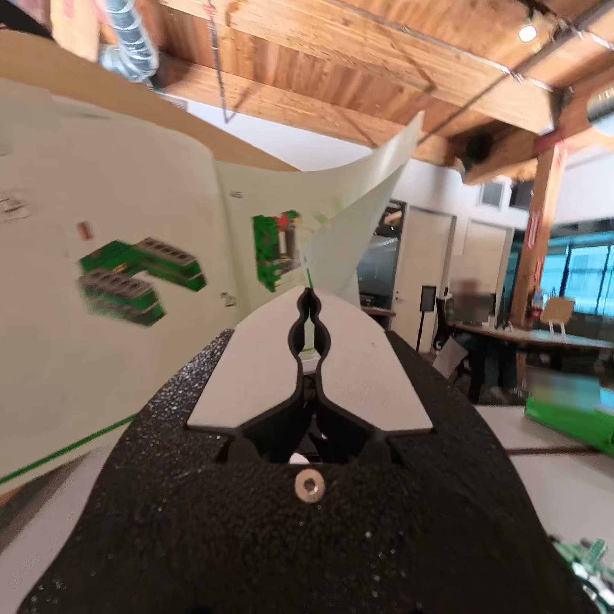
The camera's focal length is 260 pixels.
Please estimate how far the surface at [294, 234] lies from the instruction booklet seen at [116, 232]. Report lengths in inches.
6.1 in.
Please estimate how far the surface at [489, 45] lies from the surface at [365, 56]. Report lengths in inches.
49.4 in.
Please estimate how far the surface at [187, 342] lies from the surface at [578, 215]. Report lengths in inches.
228.1 in.
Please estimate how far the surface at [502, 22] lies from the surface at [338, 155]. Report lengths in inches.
78.1 in.
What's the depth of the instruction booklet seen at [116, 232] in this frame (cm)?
15.4 cm.
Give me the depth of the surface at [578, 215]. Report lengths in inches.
153.7 in.
